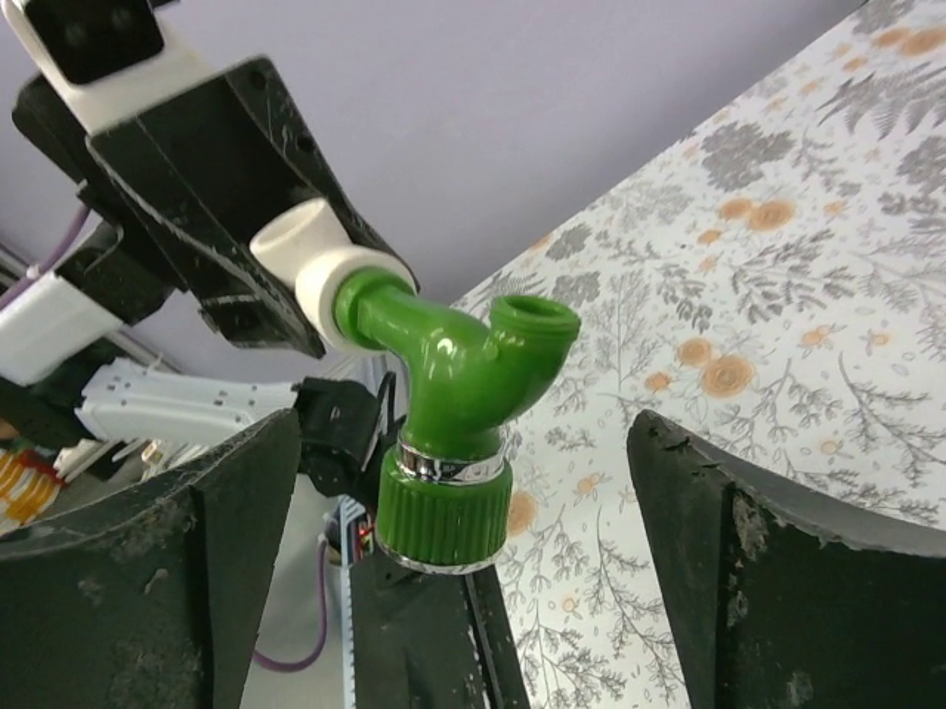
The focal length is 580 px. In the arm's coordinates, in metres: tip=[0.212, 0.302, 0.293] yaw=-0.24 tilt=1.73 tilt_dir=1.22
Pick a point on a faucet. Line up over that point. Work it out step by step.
Faucet: at (458, 392)
Going straight down, the gripper lands at: (462, 424)
Gap right in the picture: about 0.007 m
Gap up in the picture: about -0.002 m
Picture right, in the arm's axes = (cos(yaw), sin(yaw)) = (cos(-0.24), sin(-0.24)) = (0.971, -0.238)
Picture up, in the arm's axes = (-sin(yaw), cos(yaw)) = (0.238, 0.971)
Move = gap right * picture right + gap up * picture up = 0.007 * (0.971, -0.238) + (-0.002) * (0.238, 0.971) = (0.006, -0.004) m
Goal = tip + move = (0.212, 0.302) + (0.006, -0.004) = (0.218, 0.298) m
Distance to move = sqrt(0.006^2 + (-0.004)^2) = 0.007 m
Already lined up (within 0.02 m)? 0.007 < 0.02, so yes
